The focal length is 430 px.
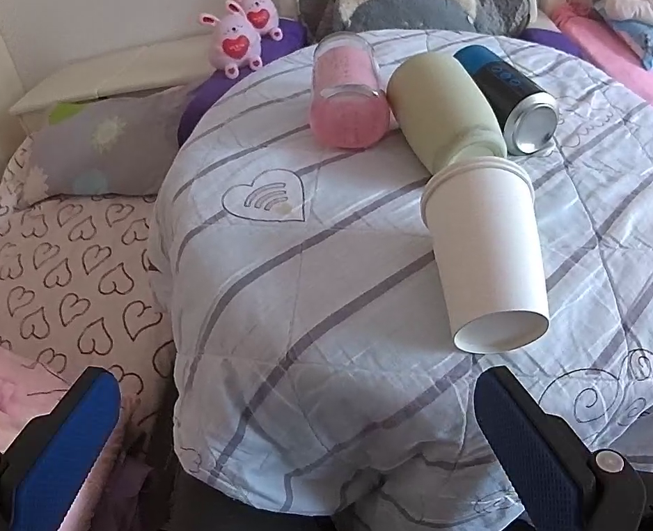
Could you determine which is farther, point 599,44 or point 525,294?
point 599,44

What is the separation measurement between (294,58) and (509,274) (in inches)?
17.33

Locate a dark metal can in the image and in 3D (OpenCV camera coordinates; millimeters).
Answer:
[509, 99], at (154, -135, 314)

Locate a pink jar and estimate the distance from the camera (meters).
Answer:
(349, 92), 0.321 meters

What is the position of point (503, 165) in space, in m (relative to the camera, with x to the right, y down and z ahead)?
(0.101, -0.055, 0.224)

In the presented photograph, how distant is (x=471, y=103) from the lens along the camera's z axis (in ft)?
0.947

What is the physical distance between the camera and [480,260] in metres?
0.206

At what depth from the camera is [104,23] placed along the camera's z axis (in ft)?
4.406

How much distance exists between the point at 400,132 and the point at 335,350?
0.732 feet

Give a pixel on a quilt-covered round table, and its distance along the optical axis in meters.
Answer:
(304, 318), 0.256 meters

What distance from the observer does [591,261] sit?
0.840 feet

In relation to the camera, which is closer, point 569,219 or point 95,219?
point 569,219

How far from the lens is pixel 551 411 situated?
207mm

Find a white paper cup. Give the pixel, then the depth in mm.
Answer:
(489, 249), 206 mm

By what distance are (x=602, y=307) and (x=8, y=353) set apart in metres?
0.794

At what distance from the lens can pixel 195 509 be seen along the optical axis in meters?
0.339

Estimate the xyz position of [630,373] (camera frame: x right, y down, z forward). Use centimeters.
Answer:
(18.5, 6.6, 20.7)

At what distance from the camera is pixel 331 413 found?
252mm

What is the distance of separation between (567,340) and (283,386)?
174 millimetres

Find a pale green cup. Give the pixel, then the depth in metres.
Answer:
(443, 113), 0.289 metres

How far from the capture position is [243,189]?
1.093 ft
